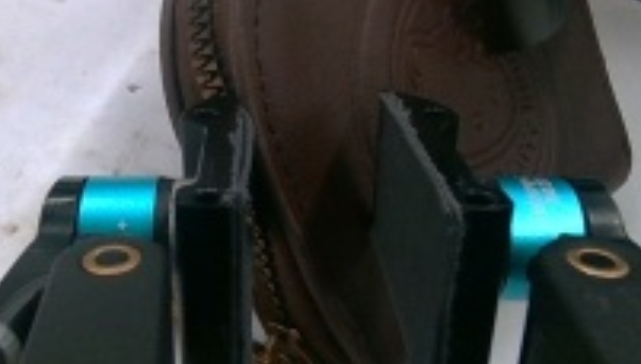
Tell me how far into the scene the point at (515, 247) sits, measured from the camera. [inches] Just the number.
3
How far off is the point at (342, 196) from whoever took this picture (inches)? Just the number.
4
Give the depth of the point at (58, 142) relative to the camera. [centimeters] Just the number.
15
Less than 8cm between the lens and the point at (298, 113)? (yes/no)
No
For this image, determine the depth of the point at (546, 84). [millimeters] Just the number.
144
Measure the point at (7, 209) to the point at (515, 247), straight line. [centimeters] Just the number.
10
